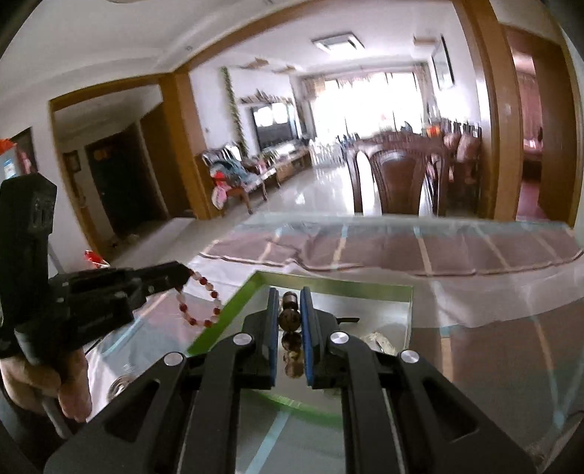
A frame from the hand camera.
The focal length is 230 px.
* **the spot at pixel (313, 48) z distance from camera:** 3.18 metres.
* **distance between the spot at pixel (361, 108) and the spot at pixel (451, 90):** 2.67 metres.
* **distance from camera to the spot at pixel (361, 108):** 4.82 metres.
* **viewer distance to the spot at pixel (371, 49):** 3.29 metres.
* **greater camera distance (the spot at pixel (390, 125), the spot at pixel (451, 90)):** The spot at pixel (390, 125).
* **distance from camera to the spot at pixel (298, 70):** 4.49 metres.
